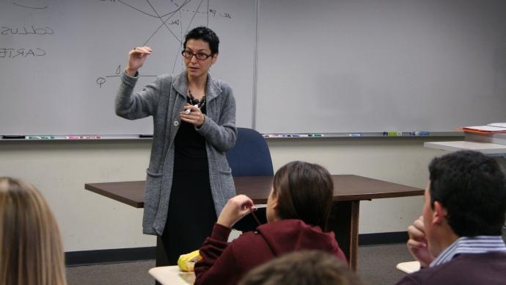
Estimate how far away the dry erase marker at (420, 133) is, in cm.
546.5
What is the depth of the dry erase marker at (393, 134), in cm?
536.7
